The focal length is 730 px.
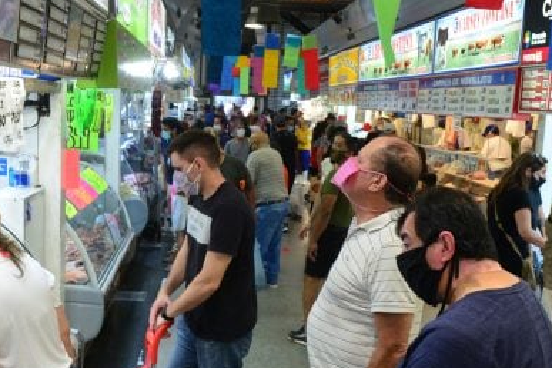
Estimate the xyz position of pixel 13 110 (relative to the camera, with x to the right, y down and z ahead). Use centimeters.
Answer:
(-126, -35, 359)

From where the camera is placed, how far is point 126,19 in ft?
25.0

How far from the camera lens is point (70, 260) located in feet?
19.0

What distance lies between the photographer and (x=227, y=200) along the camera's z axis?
135 inches

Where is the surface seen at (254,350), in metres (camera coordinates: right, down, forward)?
(-0.18, 1.39, 6.06)

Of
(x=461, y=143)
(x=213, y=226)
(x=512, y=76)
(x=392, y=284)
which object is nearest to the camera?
(x=392, y=284)

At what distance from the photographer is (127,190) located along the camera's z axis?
9329 mm

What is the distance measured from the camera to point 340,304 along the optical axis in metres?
2.66

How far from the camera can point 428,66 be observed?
12.0 m

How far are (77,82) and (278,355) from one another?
2767 millimetres

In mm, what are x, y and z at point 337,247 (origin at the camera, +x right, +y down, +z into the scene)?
(480, 498, 5713)

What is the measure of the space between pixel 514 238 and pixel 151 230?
6.23 metres

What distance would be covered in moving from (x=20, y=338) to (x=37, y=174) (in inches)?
102

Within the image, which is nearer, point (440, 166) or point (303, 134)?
point (440, 166)

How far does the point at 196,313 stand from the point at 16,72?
7.43ft

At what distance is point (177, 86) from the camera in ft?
60.7

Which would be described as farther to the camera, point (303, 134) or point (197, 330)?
point (303, 134)

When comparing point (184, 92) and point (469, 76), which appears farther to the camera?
point (184, 92)

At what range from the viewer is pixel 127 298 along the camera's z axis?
7799 mm

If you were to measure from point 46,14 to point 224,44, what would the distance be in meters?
3.62

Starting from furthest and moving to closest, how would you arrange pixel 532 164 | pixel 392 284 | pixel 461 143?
pixel 461 143 > pixel 532 164 > pixel 392 284

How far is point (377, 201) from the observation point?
2.73 meters

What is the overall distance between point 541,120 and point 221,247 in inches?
228
